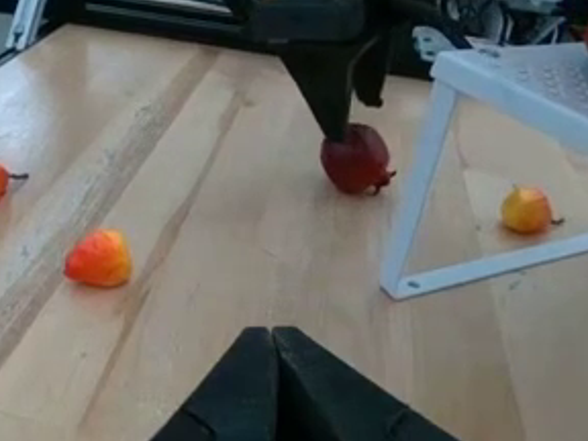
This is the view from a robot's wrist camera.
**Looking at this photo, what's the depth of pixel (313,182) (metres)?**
0.486

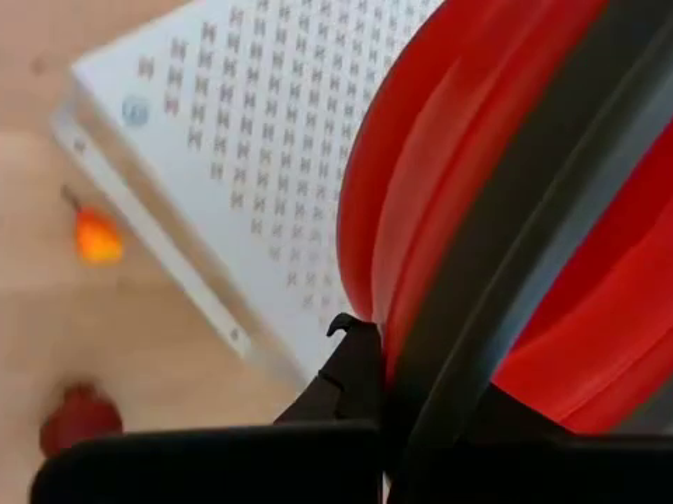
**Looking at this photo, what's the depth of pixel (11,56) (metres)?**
0.265

